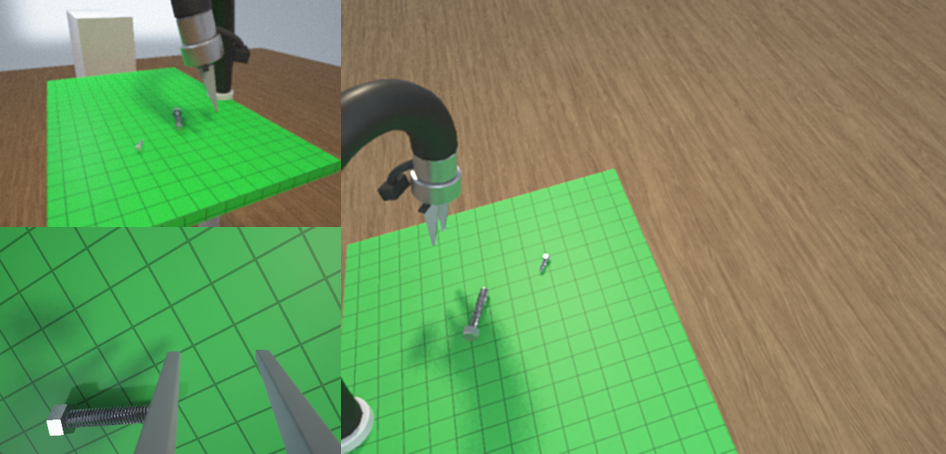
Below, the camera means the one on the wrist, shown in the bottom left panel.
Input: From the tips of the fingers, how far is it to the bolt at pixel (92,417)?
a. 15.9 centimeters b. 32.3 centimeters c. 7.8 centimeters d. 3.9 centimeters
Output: a
